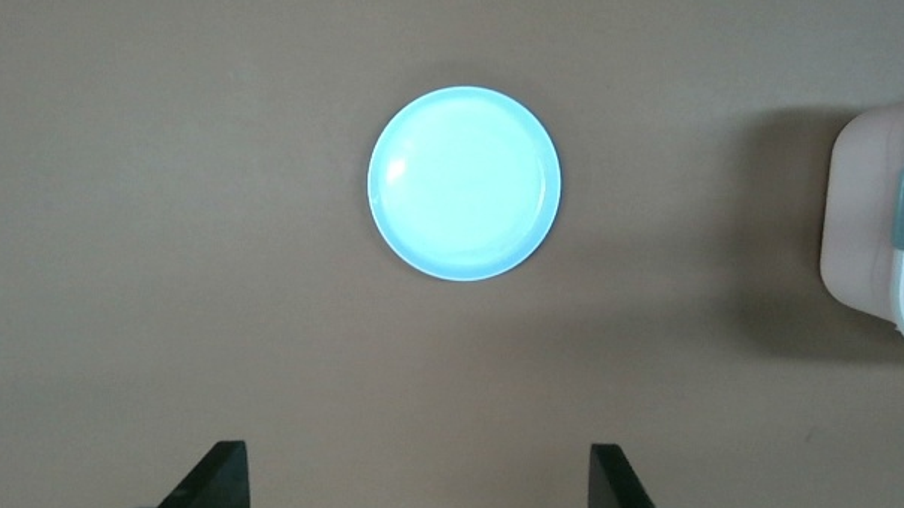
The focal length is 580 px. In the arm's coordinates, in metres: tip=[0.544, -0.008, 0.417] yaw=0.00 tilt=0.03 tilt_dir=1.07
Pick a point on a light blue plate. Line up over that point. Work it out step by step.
Light blue plate: at (465, 165)
Spot straight below the gripper: (439, 292)
Gap right in the picture ≈ 0.027 m
Gap up in the picture ≈ 0.126 m
Picture right, in the arm's axes = (cos(yaw), sin(yaw)) = (cos(0.00), sin(0.00)) = (1.000, 0.000)
Picture up, in the arm's axes = (-sin(yaw), cos(yaw)) = (0.000, 1.000)
Move = gap right × picture right + gap up × picture up = 0.027 × (1.000, 0.000) + 0.126 × (0.000, 1.000) = (0.027, 0.126) m
Goal = tip + move = (0.544, -0.008) + (0.027, 0.126) = (0.571, 0.118) m
Distance to move = √(0.027² + 0.126²) = 0.129 m
Lined up before the move (within 0.02 m)? 0.129 ≥ 0.02, so no
